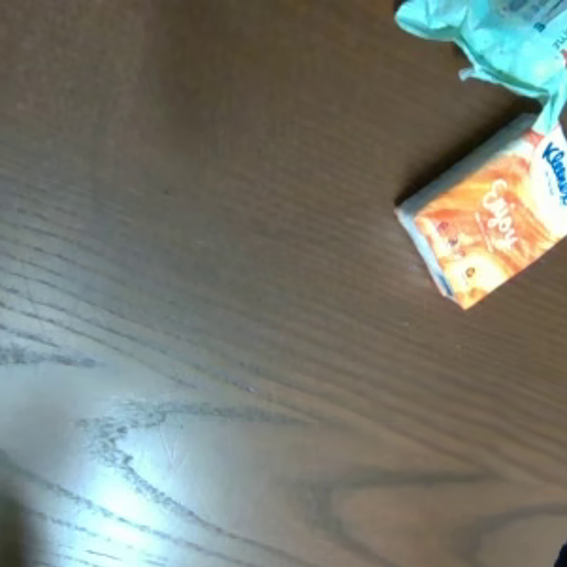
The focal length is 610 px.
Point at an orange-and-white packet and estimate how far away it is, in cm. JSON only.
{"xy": [507, 200], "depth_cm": 25.7}
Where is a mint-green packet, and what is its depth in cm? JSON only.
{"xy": [528, 40], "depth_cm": 23.0}
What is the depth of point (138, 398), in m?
0.29
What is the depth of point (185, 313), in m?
0.28
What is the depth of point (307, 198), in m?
0.27
